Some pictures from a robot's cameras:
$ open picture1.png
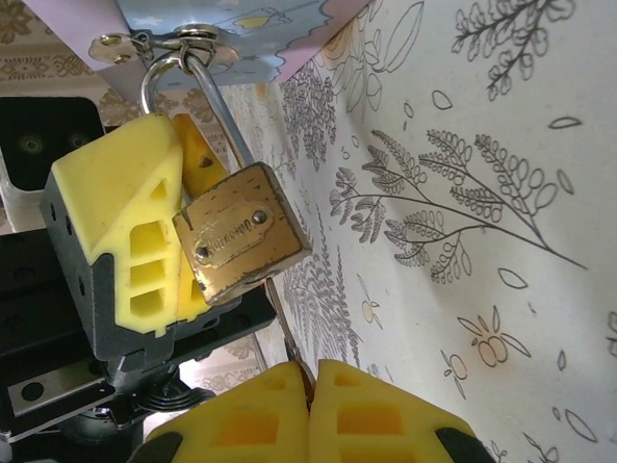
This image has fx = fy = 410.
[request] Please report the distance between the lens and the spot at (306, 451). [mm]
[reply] 60mm
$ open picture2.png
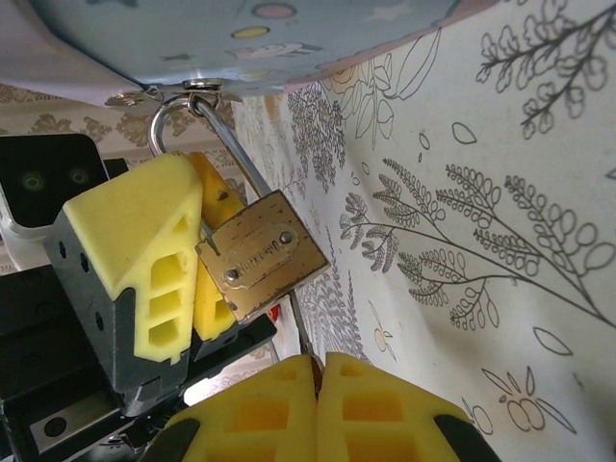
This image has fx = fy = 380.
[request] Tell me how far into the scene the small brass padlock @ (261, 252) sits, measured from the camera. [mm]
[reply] 98mm
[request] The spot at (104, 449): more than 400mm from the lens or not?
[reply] no
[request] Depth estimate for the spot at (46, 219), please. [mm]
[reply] 157mm
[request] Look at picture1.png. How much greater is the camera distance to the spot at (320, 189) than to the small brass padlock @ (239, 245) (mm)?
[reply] 75mm
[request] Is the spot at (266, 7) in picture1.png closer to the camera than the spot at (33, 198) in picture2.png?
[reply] yes
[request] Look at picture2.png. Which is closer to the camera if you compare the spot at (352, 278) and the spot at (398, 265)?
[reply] the spot at (398, 265)
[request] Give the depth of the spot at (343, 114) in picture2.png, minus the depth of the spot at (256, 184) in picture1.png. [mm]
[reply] 26mm
